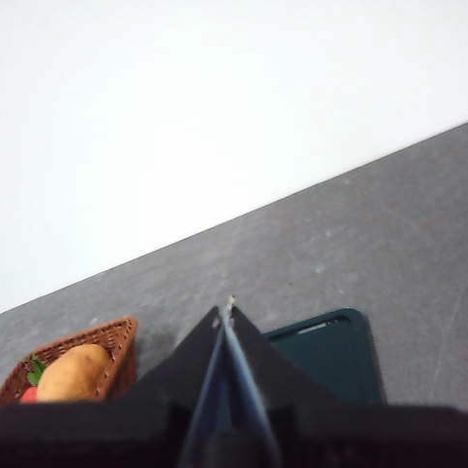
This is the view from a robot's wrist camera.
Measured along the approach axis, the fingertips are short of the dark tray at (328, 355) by 230 millimeters.
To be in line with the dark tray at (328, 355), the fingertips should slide 99 millimeters right.
